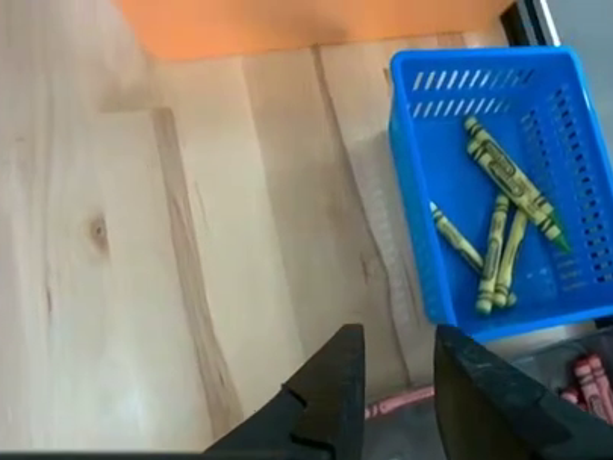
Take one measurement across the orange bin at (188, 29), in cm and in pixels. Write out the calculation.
True span: about 20.2 cm
Edges: (135, 30), (460, 30)
Span in pixels = 460 - 135 = 325 px
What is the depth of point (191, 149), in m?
0.28
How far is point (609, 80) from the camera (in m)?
1.44
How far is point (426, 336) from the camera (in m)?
0.28
